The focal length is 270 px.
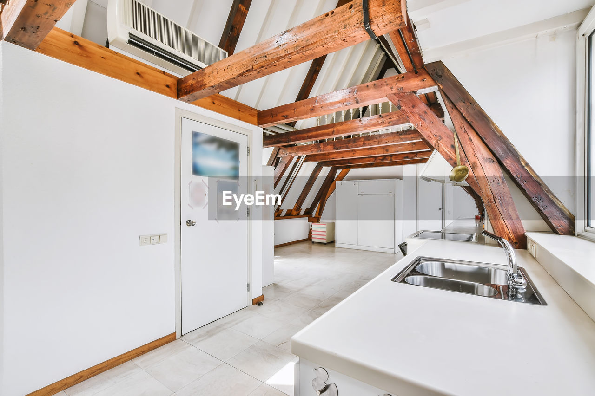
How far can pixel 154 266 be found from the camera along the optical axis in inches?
87.7

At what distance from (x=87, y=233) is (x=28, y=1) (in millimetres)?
1306

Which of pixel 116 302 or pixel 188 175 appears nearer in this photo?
pixel 116 302

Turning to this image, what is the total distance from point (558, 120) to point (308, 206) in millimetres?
6463

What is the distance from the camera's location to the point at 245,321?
2.76 metres

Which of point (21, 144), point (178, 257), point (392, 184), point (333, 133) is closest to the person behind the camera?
point (21, 144)

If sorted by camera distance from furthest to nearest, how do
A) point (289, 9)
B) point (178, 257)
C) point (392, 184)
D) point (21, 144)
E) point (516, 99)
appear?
point (392, 184) > point (289, 9) > point (178, 257) > point (516, 99) > point (21, 144)

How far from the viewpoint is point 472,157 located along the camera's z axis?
2176 mm

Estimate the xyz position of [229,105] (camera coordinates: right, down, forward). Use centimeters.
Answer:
(-72, -98, 288)

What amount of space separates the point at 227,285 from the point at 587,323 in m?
2.66

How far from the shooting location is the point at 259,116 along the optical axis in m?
3.29

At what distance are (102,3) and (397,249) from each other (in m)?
6.26

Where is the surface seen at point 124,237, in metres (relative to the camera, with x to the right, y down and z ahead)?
(-1.30, 0.30, 2.04)

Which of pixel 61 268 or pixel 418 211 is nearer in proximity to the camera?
pixel 61 268

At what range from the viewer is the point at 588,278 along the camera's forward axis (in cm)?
85

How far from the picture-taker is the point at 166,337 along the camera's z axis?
231 centimetres

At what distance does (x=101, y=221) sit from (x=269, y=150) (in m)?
3.63

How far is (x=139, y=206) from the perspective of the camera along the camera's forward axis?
2.12 metres

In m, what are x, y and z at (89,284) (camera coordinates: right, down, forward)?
(-1.42, 0.59, 1.86)

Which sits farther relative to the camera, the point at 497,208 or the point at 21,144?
the point at 497,208

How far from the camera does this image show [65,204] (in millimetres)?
1756

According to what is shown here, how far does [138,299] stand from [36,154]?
121 cm

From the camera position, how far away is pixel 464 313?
35.4 inches
